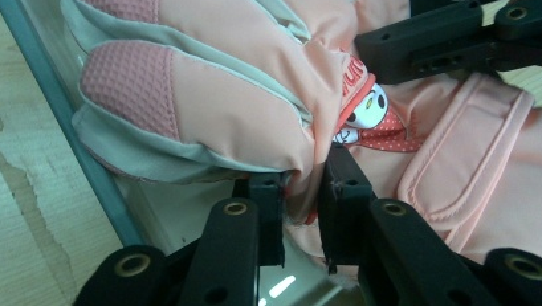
Prompt: Please tell me the depth of the surface at x=245, y=56 as seen from the camera. (in cm)
Response: Looks like 7.4 cm.

Prompt: The surface at x=509, y=17 from the surface at x=292, y=207, distance (cm)?
Response: My estimate is 8.7 cm.

Prompt: Find out if the surface at x=174, y=192 is farther than 20 cm from the camera
True or false?
Response: False.

Prompt: Of the surface at x=509, y=17 and the surface at x=208, y=191, is the latter farther from the camera? True or false?
Response: True.

Prompt: What is the depth value of the surface at x=245, y=93 (cm)?
Response: Close to 7.3 cm.

Prompt: From the camera's point of view, is the surface at x=129, y=158 more than 10 cm away? True or false?
Response: False.

